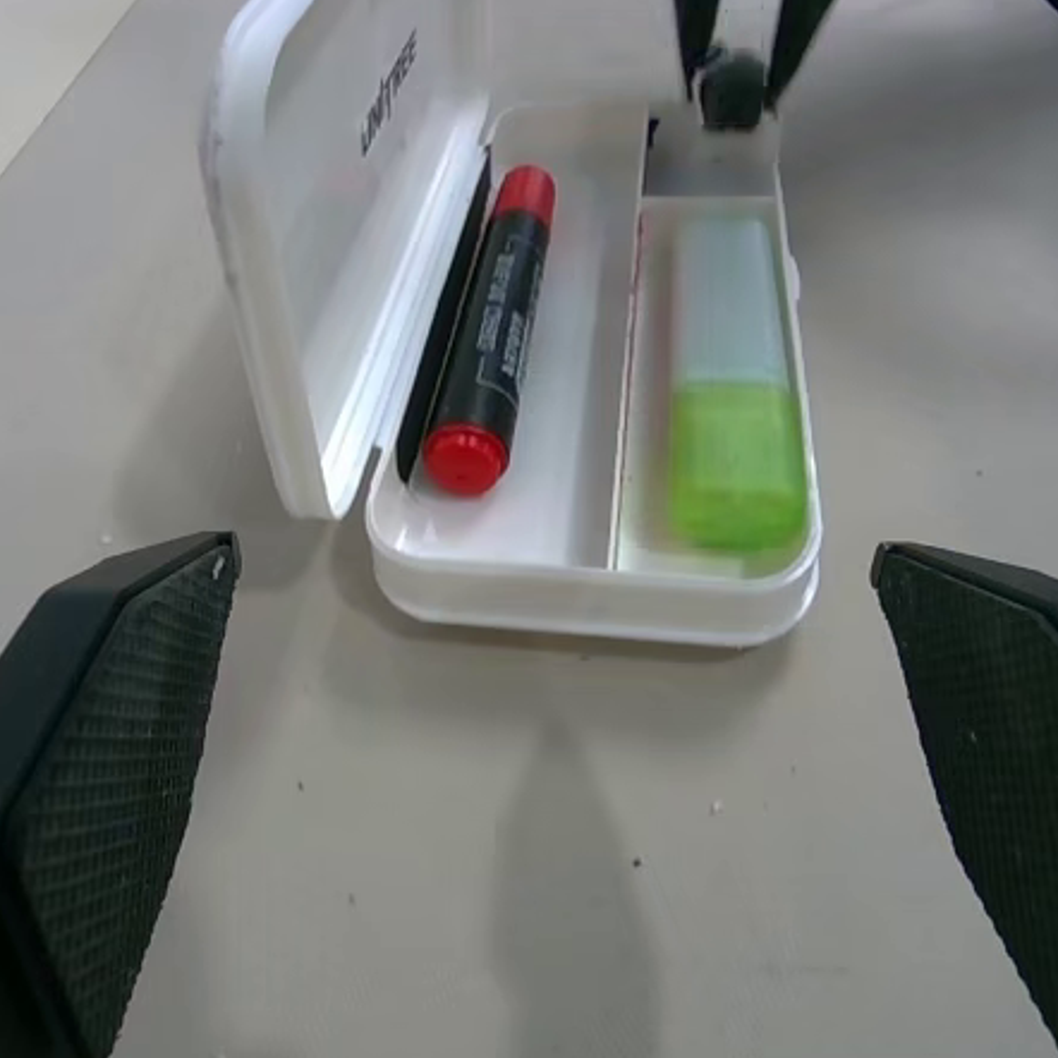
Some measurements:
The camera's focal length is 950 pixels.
> Am I right that the red marker at column 465, row 453 is wider than 0.04m?
No.
> Camera distance of the lime-green highlighter at column 738, row 424? Reply in plain English.
The camera is separated from the lime-green highlighter at column 738, row 424 by 0.201m.
